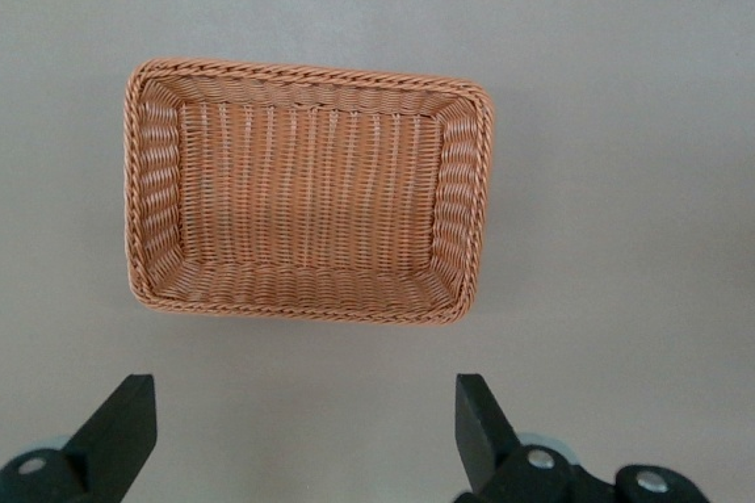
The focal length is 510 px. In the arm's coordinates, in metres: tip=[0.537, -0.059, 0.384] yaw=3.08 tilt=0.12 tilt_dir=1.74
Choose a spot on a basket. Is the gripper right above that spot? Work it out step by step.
Basket: pixel (310, 193)
Spot straight below the gripper: (319, 179)
Offset right in the picture: about -0.010 m
Offset up in the picture: about -0.016 m
Picture right, in the arm's axes = (cos(yaw), sin(yaw)) = (cos(3.08), sin(3.08)) = (-0.998, 0.062)
Picture up, in the arm's axes = (-sin(yaw), cos(yaw)) = (-0.062, -0.998)
Move = offset right * picture right + offset up * picture up = -0.010 * (-0.998, 0.062) + (-0.016) * (-0.062, -0.998) = (0.011, 0.015) m
Goal = tip + move = (0.537, -0.059) + (0.011, 0.015) = (0.548, -0.044) m
Distance to move = sqrt(0.011^2 + 0.015^2) = 0.019 m
Lined up (within 0.02 m)? 0.019 < 0.02, so yes
